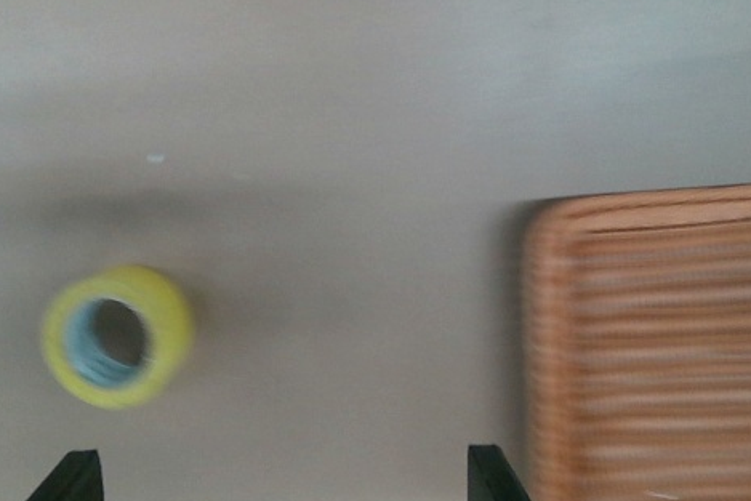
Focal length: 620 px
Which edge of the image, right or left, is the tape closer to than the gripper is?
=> left
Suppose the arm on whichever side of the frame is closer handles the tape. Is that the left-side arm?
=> yes
